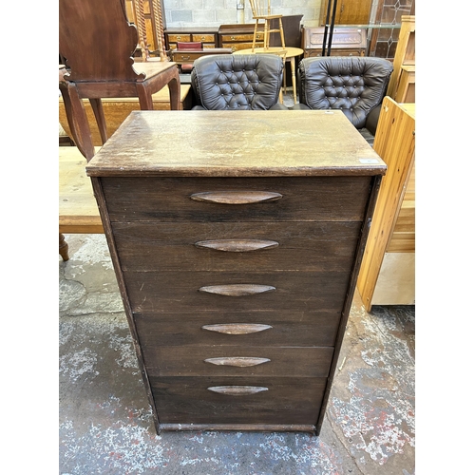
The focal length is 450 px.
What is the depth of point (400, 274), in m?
1.814
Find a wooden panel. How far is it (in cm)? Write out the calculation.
Pixel: (238, 147)
Opposite edges: (90, 161), (370, 147)
Size in the image = √((370 - 90)² + (161 - 147)²) = 280 px
True size ≈ 64.1 cm
Depth = focal length × true size / size in the image = 450 × 64.1 / 280 = 103.0 cm
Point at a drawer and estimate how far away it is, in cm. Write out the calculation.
Pixel: (236, 199)
Opposite edges: (106, 199), (367, 198)
Size in the image = √((367 - 106)² + (199 - 198)²) = 261 px
True size ≈ 56.3 cm
Depth = focal length × true size / size in the image = 450 × 56.3 / 261 = 97.1 cm
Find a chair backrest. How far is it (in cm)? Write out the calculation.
Pixel: (344, 85)
Opposite edges: (297, 81), (387, 86)
Size in the image = √((387 - 297)² + (86 - 81)²) = 90 px
True size ≈ 62.7 cm
Depth = focal length × true size / size in the image = 450 × 62.7 / 90 = 313.5 cm
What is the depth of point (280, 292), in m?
1.128
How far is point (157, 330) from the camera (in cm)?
120.3
